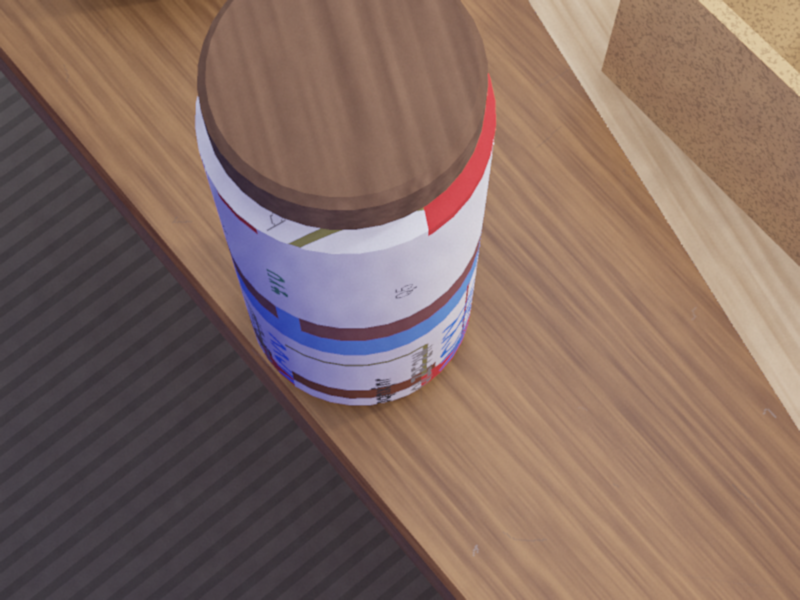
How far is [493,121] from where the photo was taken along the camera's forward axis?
32.9 cm

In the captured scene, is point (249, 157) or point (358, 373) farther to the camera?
point (358, 373)

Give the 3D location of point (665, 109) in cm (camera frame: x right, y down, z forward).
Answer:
(8.1, -5.8, 45.9)

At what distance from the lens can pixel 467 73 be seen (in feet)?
1.02

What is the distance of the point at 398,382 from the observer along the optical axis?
42.2 centimetres

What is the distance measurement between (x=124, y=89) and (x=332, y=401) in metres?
0.12

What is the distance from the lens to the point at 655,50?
1.442 ft

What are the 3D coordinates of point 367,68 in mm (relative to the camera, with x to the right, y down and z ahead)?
(-7, -48, 312)

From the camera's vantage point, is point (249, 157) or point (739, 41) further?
point (739, 41)

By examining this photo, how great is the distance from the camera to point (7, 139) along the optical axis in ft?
3.92

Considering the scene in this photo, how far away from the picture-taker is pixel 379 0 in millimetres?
317

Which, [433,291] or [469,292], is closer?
[433,291]

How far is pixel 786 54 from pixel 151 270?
0.75 metres

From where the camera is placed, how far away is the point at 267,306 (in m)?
0.38

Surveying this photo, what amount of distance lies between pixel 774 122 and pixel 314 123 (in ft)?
0.52

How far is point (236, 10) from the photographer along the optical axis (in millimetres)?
316

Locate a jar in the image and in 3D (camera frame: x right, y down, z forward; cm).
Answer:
[350, 182], at (-1.0, -2.4, 30.3)

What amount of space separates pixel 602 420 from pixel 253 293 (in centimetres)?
12.0
